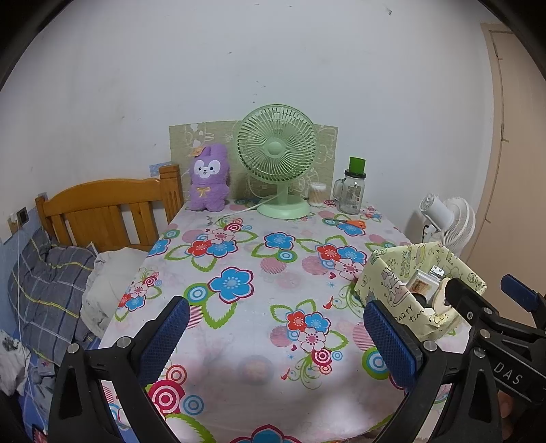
Operator: Where along the depth axis is point [318, 271], counting from the camera? Use centimeters.
Robot: 41.3 cm
Operator: Compute the depth difference, point [292, 84] minus point [325, 256]. Use centimeters.
Robot: 10.5 cm
Operator: Need depth of point [130, 230] from the camera. Use centimeters.
Robot: 74.6 cm
Operator: I'd like to know the distance between point [162, 149] and point [325, 256]. Use centimeters.
Robot: 64.9 cm
Operator: camera to point [113, 145] distance pls
Use centimeters.
Robot: 57.2 cm
